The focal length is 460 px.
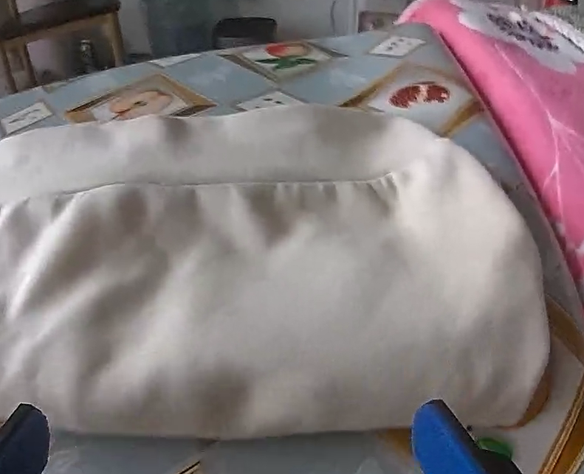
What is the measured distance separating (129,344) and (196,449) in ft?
0.192

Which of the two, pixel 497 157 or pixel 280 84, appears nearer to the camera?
pixel 497 157

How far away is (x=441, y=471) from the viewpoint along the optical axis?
9.3cm

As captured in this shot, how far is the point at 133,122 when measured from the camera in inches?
12.80

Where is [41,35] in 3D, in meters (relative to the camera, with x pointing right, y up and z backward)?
(-0.691, 0.606, -1.073)

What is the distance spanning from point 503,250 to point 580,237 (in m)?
0.127

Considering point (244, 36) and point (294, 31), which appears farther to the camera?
point (294, 31)

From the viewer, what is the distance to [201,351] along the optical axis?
0.609 ft

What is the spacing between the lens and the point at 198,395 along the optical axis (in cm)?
17.7

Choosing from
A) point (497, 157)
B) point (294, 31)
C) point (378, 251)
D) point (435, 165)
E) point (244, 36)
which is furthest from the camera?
point (294, 31)

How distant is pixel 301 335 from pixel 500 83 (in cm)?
40.6

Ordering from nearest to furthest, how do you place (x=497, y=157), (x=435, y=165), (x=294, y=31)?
(x=435, y=165) → (x=497, y=157) → (x=294, y=31)

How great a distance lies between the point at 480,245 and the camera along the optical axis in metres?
0.232

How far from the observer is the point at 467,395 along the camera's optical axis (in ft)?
0.579

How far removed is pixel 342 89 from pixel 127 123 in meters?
0.244

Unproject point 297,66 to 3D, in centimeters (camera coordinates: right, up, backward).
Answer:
(1.1, 20.7, -52.6)

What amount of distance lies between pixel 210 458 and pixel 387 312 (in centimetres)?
10.5

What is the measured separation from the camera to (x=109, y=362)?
0.186 metres

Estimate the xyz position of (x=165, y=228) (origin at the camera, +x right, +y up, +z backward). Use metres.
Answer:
(-0.075, 0.005, -0.262)

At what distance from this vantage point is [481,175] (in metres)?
0.267

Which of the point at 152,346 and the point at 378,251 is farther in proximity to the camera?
the point at 378,251

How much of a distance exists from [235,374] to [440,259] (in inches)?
4.99

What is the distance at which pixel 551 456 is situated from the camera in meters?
0.174
